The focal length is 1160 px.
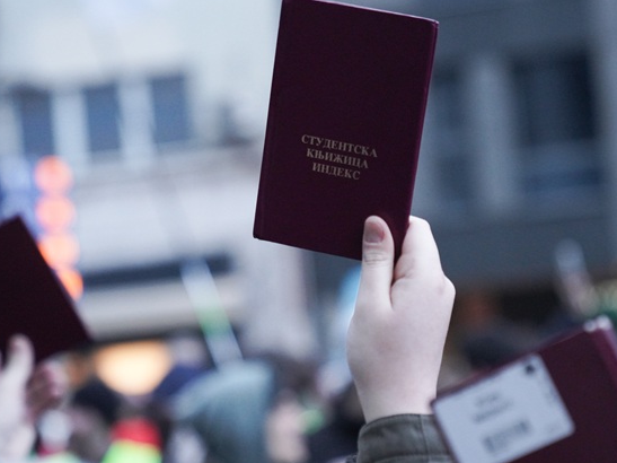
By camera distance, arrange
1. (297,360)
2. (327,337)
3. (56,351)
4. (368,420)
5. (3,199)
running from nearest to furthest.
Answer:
(368,420) < (56,351) < (297,360) < (3,199) < (327,337)

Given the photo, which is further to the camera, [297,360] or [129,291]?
[129,291]

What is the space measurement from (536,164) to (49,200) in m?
7.77

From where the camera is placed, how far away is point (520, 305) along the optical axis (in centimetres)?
1781

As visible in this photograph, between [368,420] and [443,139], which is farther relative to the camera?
[443,139]

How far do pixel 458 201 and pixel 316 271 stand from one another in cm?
252

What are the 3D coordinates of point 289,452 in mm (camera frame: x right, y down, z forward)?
(-77, 881, 4619)

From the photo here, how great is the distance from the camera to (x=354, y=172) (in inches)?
62.9

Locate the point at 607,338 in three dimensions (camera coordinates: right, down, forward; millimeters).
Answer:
(296, 106, 1160)

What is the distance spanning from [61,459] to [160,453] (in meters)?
1.45

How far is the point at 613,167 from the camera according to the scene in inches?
679

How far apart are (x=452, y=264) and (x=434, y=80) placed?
10.1 ft

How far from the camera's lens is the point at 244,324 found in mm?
17288

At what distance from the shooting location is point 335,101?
1.60 m

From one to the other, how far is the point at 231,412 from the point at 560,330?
2.87 meters

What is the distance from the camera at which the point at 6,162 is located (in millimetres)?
11348

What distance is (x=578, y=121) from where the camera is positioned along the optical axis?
58.7 ft

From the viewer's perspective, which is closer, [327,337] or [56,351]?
[56,351]

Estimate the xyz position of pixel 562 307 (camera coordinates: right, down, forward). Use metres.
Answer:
(3.69, 1.11, 17.00)

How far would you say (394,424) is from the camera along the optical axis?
137 centimetres

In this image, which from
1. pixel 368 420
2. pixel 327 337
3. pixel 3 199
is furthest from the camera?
pixel 327 337

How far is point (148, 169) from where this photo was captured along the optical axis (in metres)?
18.5

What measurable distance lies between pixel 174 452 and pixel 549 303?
529 inches
